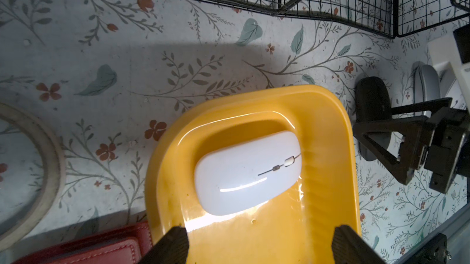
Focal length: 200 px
How far left or right should I steer the arm to line up with the white mouse near (245, 173)?
Answer:
Should be 1.0 cm left.
What's the remaining forward stroke to the white mouse near (245, 173)?
Answer:
6.9 cm ahead.
